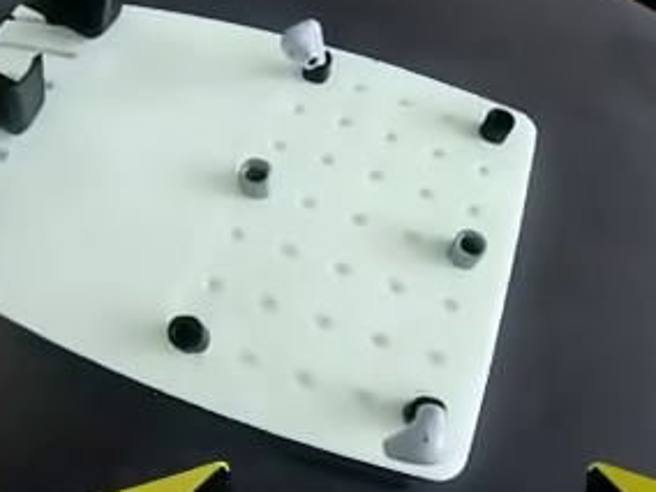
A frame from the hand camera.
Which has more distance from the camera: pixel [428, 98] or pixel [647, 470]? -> pixel [428, 98]
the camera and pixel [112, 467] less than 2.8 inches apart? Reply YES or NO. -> NO
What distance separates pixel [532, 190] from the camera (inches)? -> 7.8
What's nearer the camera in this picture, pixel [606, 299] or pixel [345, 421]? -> pixel [345, 421]
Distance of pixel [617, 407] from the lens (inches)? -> 6.3
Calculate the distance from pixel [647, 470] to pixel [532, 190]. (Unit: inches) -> 5.1
